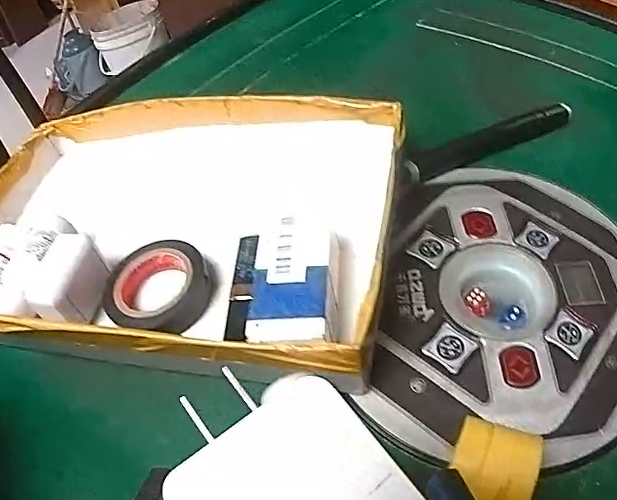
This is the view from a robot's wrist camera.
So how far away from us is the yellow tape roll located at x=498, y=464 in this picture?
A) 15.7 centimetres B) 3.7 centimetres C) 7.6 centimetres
A) 15.7 centimetres
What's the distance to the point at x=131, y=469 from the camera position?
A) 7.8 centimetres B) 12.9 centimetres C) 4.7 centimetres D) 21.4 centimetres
D) 21.4 centimetres
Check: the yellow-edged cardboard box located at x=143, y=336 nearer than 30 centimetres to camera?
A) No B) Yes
B) Yes
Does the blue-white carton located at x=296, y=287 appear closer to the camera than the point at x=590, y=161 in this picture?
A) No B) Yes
B) Yes
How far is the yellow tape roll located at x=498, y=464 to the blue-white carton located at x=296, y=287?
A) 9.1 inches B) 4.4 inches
B) 4.4 inches
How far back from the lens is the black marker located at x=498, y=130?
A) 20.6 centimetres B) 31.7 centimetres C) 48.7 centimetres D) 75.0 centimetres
B) 31.7 centimetres
